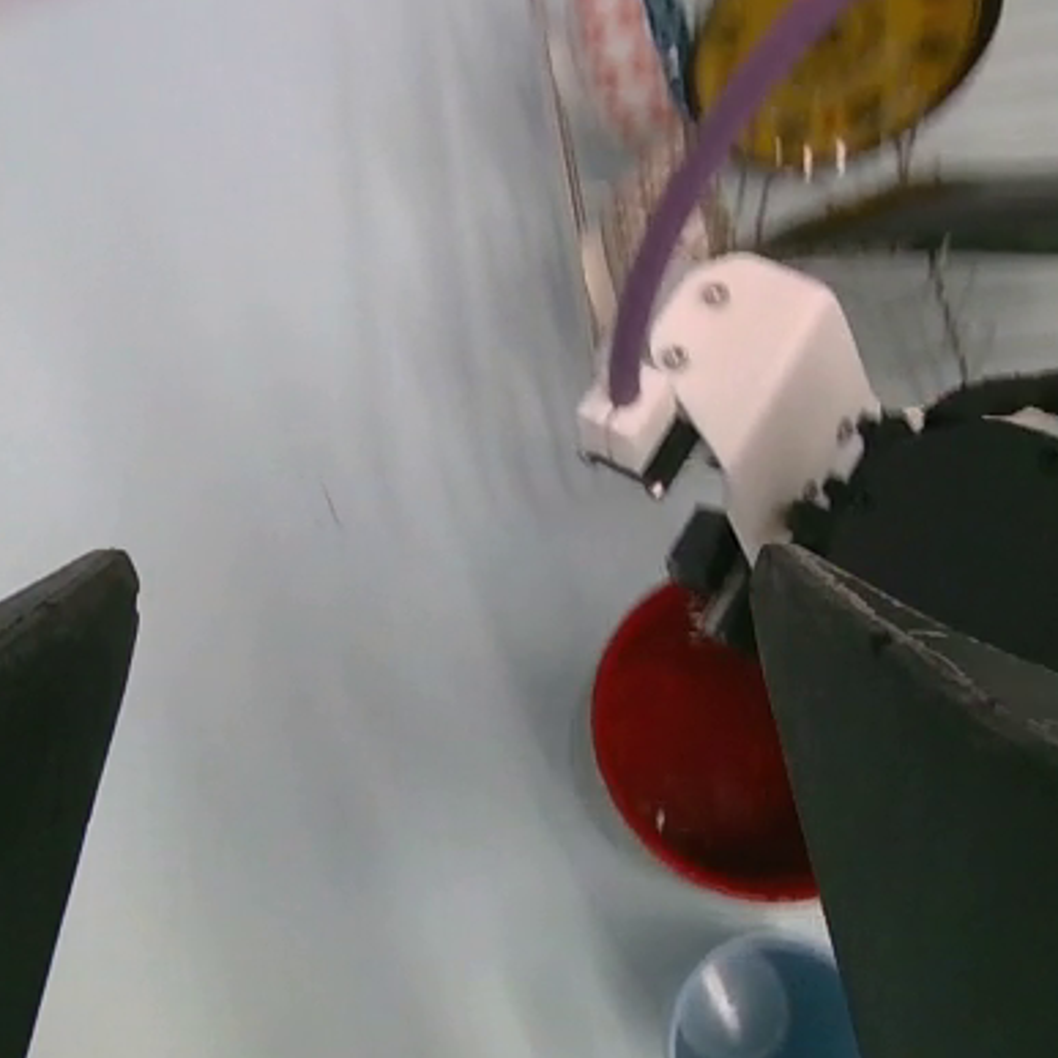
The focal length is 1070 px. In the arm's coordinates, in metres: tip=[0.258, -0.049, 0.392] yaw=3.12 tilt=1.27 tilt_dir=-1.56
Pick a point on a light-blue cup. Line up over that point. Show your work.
Light-blue cup: pixel (761, 1015)
Where the gripper would land: (516, 772)
Offset right in the picture: about 0.093 m
Offset up in the picture: about -0.096 m
Picture right, in the arm's axes = (cos(yaw), sin(yaw)) = (cos(3.12), sin(3.12)) = (-1.000, 0.022)
Picture up, in the arm's axes = (-sin(yaw), cos(yaw)) = (-0.022, -1.000)
Move = offset right * picture right + offset up * picture up = 0.093 * (-1.000, 0.022) + (-0.096) * (-0.022, -1.000) = (-0.091, 0.098) m
Goal = tip + move = (0.258, -0.049) + (-0.091, 0.098) = (0.167, 0.049) m
Length of the move = sqrt((-0.091)^2 + 0.098^2) = 0.134 m
Lined up before moving (within 0.02 m)? 0.134 >= 0.02, so no
